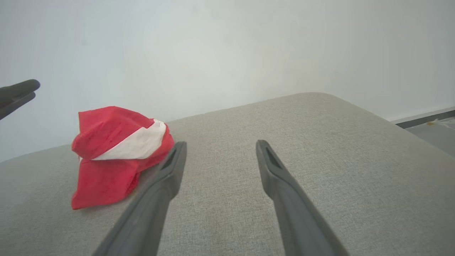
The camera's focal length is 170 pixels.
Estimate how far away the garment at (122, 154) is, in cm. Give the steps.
True span ≈ 12.3 cm
Opposite edges: (122, 108), (122, 198)
Span in the image = 198 - 108 = 90 px
Depth = focal length * true span / span in the image = 170 * 12.3 / 90 = 23.2 cm
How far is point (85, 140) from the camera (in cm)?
18.8
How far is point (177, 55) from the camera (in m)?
0.557
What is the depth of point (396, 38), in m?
0.580
